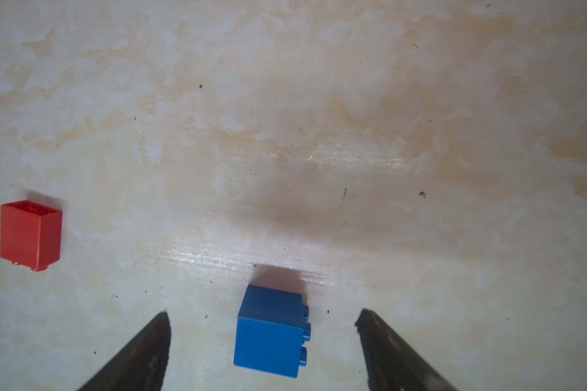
distance from camera to the small red lego at (x=31, y=222) ... 158 mm
width of the blue lego at (x=273, y=328) ... 43 mm
